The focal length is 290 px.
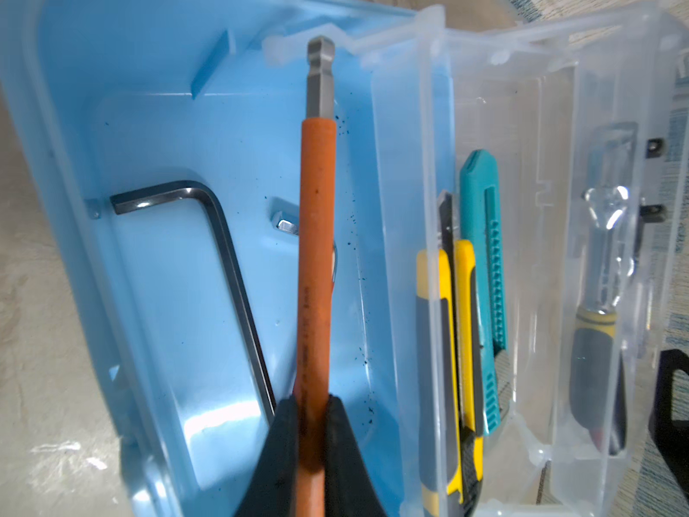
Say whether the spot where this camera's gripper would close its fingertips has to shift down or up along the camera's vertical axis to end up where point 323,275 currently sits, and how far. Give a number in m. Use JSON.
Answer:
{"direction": "up", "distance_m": 0.043}

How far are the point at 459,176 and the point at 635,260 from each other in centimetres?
10.2

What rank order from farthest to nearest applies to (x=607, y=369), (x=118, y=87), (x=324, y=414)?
(x=607, y=369), (x=118, y=87), (x=324, y=414)

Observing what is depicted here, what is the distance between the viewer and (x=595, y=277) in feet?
0.52

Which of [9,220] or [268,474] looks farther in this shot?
[9,220]

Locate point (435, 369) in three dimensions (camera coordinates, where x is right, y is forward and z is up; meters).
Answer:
(0.038, 0.133, -0.045)

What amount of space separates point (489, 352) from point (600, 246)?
7.0 centimetres

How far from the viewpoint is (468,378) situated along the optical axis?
0.497 feet

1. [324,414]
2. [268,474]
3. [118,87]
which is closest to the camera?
[268,474]

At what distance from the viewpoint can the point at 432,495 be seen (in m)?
0.15

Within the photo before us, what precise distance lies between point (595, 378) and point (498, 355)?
45 millimetres

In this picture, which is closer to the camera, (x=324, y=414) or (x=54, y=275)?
(x=324, y=414)

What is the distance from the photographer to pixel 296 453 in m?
0.07

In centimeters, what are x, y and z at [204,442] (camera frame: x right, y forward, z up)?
(-8.0, 15.9, -9.8)

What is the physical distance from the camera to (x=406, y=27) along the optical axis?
0.09 m

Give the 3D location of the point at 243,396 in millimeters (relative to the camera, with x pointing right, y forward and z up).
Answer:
(-62, 170, -77)

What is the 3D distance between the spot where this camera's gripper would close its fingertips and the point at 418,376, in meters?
0.06

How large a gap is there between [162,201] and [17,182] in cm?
5.1

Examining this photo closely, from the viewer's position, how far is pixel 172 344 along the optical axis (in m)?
0.14

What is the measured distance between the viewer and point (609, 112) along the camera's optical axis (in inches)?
5.23

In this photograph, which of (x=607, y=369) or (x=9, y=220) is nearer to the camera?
(x=9, y=220)

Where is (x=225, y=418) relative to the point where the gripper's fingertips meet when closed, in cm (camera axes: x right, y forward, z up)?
(-5.7, 7.0, -4.0)

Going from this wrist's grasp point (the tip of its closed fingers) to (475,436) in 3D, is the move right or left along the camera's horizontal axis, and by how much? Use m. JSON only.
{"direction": "right", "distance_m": 0.078}

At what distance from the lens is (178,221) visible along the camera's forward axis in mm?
132

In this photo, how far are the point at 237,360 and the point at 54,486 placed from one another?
0.306 feet

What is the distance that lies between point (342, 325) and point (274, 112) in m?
0.14

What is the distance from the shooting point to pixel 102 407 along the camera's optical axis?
12.7 cm
